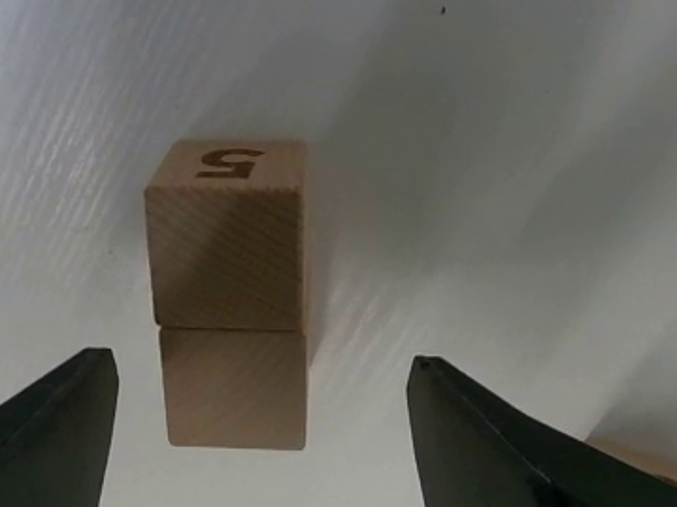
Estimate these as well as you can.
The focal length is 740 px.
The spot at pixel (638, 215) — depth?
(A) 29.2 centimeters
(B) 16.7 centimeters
(B)
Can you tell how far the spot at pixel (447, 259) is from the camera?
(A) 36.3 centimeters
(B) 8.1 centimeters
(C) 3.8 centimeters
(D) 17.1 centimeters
(D)
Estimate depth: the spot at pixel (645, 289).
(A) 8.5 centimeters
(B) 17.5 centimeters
(B)
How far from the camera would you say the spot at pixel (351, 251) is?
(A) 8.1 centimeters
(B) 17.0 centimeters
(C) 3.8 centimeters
(B)
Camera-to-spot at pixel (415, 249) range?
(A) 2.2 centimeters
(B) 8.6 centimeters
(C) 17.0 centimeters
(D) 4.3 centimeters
(C)
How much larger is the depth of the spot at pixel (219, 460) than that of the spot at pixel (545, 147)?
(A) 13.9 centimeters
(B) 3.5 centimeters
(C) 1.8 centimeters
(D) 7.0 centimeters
(B)
